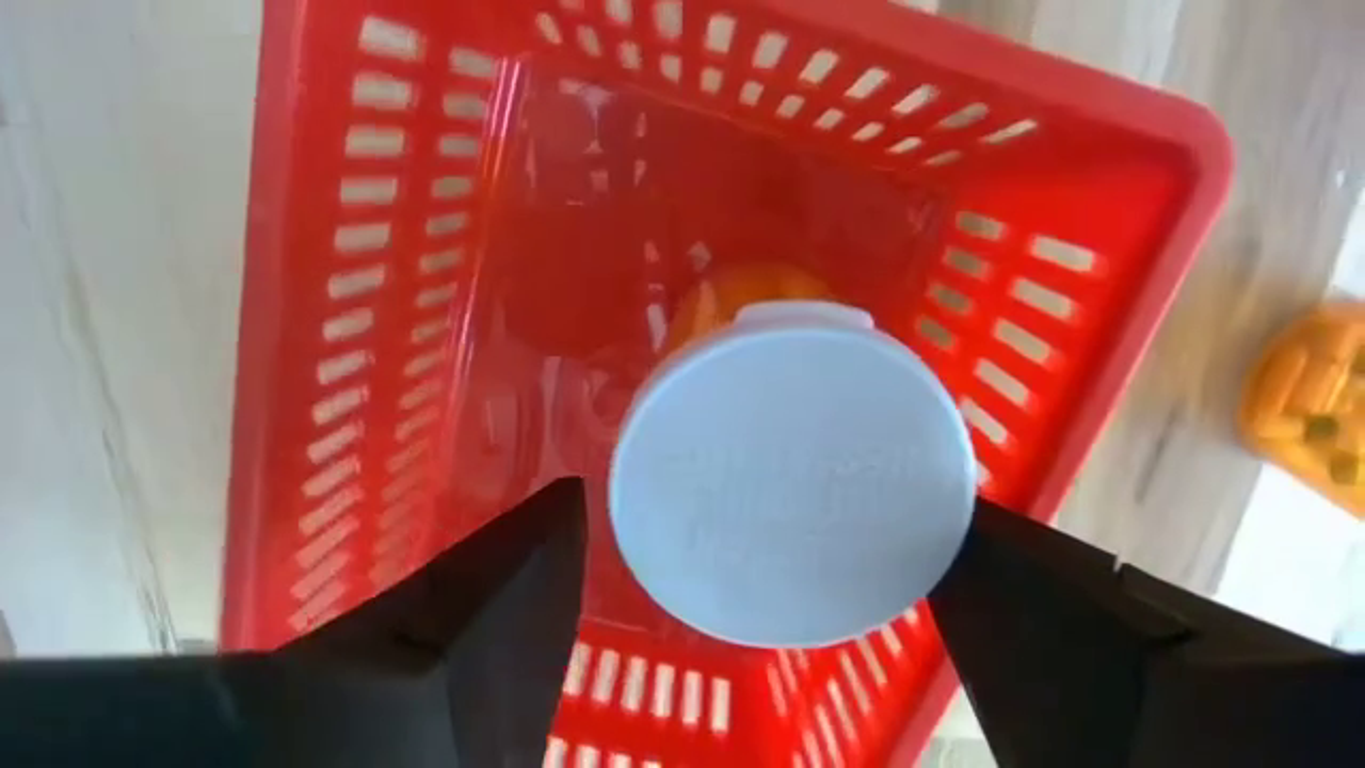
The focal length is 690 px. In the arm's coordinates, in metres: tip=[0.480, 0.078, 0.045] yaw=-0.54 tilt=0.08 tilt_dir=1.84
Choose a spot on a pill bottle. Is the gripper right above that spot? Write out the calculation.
Pill bottle: at (790, 496)
Going straight down, the gripper lands at: (762, 502)
Error right in the image ≈ 0.001 m
Error up in the image ≈ 0.014 m
Image right, in the arm's axes = (cos(yaw), sin(yaw)) = (cos(-0.54), sin(-0.54)) = (0.858, -0.514)
Image up, in the arm's axes = (-sin(yaw), cos(yaw)) = (0.514, 0.858)
Move = error right * image right + error up * image up = 0.001 * (0.858, -0.514) + 0.014 * (0.514, 0.858) = (0.008, 0.011) m
New position = tip + move = (0.480, 0.078) + (0.008, 0.011) = (0.488, 0.089) m
Distance to move = sqrt(0.008^2 + 0.011^2) = 0.014 m
Lined up (within 0.02 m)? 0.014 < 0.02, so yes
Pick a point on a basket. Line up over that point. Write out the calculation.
Basket: at (1067, 340)
Going straight down, the gripper lands at: (762, 502)
Error right in the image ≈ 0.042 m
Error up in the image ≈ 0.027 m
Image right, in the arm's axes = (cos(yaw), sin(yaw)) = (cos(-0.54), sin(-0.54)) = (0.858, -0.514)
Image up, in the arm's axes = (-sin(yaw), cos(yaw)) = (0.514, 0.858)
Move = error right * image right + error up * image up = 0.042 * (0.858, -0.514) + 0.027 * (0.514, 0.858) = (0.050, 0.002) m
New position = tip + move = (0.480, 0.078) + (0.050, 0.002) = (0.530, 0.080) m
Distance to move = sqrt(0.050^2 + 0.002^2) = 0.050 m
Already lined up (within 0.02 m)? 0.050 >= 0.02, so no
